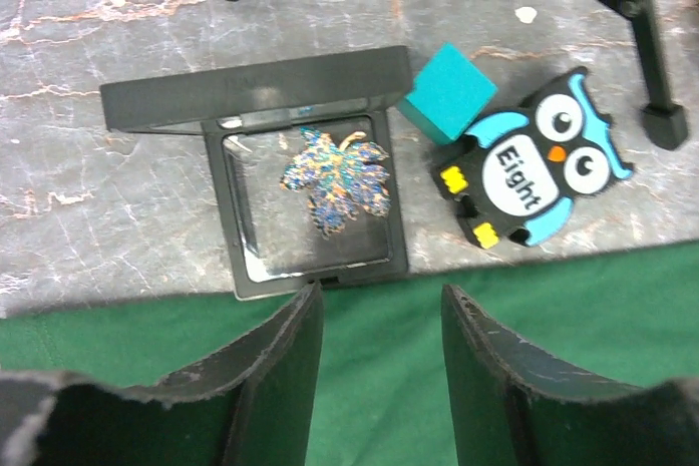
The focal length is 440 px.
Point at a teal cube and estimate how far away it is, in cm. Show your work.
Pixel: (453, 92)
Edge pixels: (420, 73), (472, 119)
Apparent size = sqrt((472 - 420)^2 + (119 - 73)^2) = 69 px
Real size: about 2.5 cm
Depth = focal length * real size / apparent size = 440 * 2.5 / 69 = 15.9 cm
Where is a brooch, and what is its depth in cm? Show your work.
Pixel: (332, 169)
Edge pixels: (281, 180), (384, 187)
Apparent size = sqrt((384 - 281)^2 + (187 - 180)^2) = 103 px
Real size: about 4.1 cm
Depth = focal length * real size / apparent size = 440 * 4.1 / 103 = 17.5 cm
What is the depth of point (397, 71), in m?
0.103
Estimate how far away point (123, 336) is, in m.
0.175
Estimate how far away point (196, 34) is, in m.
0.165
